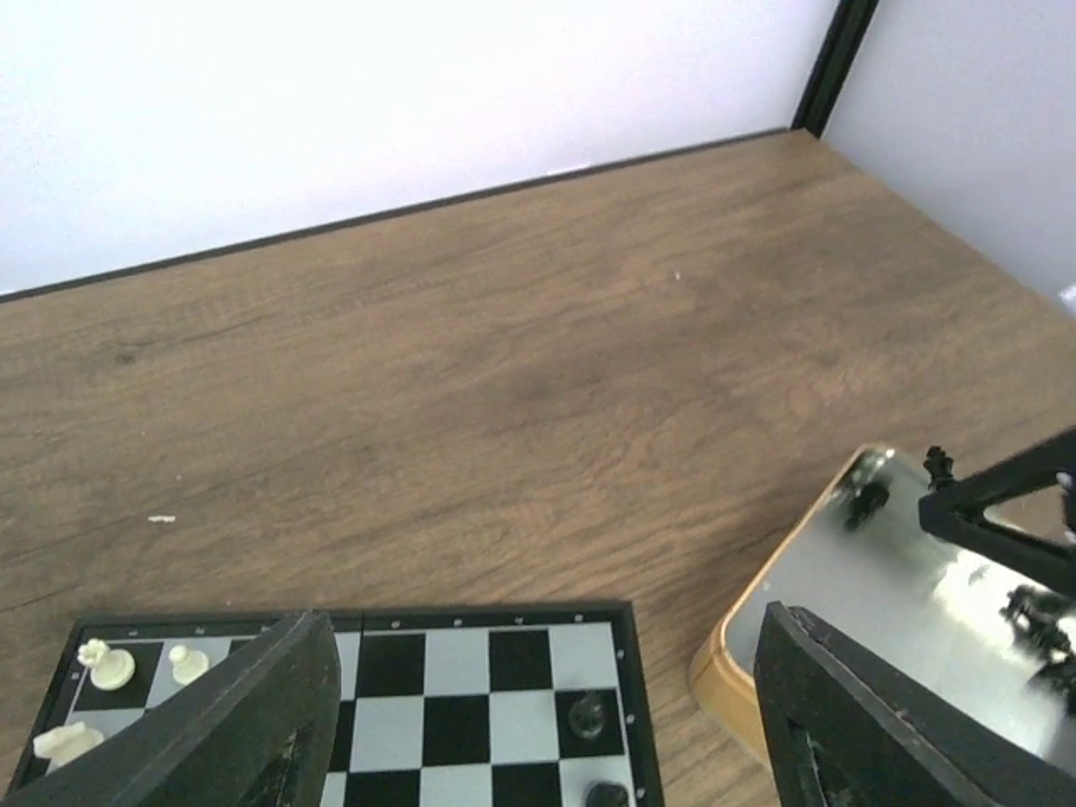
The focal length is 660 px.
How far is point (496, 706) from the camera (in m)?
0.316
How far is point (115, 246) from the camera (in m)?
0.527
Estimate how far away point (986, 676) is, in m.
0.358
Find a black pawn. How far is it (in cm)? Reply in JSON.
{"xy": [584, 715], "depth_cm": 31.3}
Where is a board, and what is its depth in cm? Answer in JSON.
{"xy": [458, 696], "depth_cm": 31.8}
